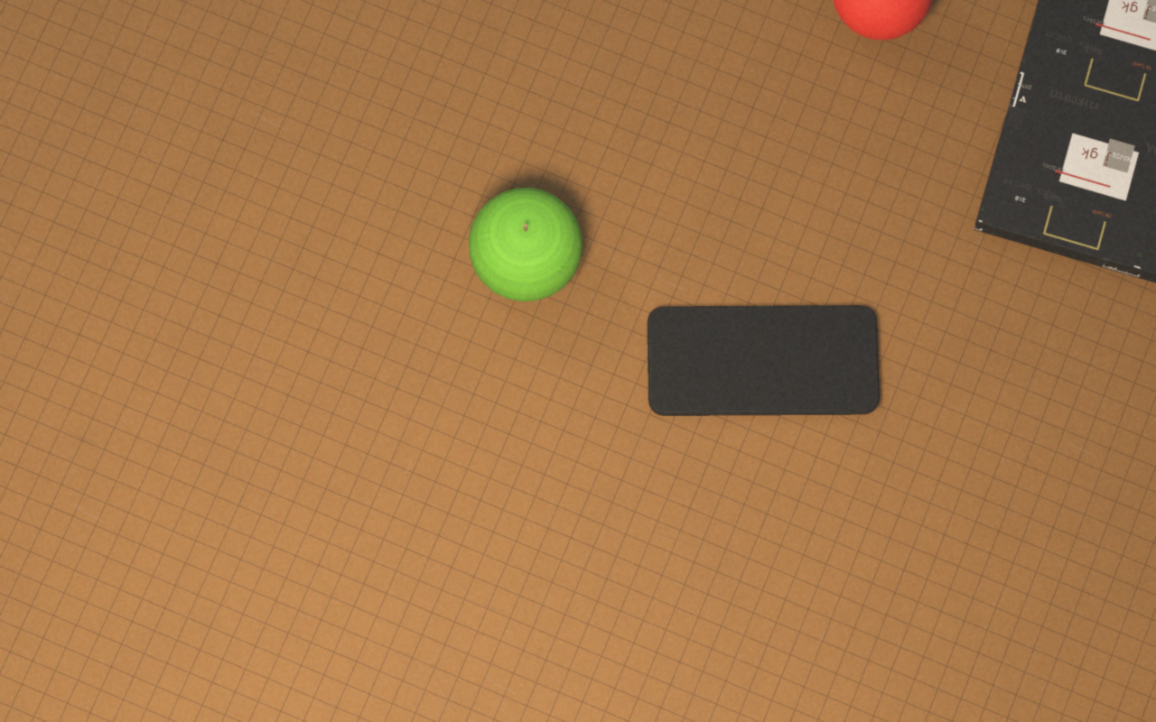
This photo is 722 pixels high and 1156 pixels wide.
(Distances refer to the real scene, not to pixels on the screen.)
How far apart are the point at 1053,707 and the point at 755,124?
17.94 inches

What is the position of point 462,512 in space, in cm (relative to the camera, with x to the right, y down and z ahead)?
(-7.9, 10.3, 197.2)

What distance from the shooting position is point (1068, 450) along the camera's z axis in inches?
78.29

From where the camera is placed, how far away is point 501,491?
1.976m

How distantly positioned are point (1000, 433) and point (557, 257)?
33.0cm

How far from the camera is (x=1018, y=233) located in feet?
6.578

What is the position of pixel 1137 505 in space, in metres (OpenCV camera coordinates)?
(0.383, 0.099, 1.980)

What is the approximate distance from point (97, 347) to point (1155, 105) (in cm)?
75.7

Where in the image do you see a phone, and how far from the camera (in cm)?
[762,360], 199.2 cm

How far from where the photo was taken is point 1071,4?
2046 millimetres

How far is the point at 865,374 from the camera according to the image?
199.1 centimetres

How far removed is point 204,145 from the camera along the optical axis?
2.032 metres

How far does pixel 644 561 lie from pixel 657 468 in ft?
0.214

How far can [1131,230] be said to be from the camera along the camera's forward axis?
2006mm

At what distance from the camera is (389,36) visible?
2.054 meters
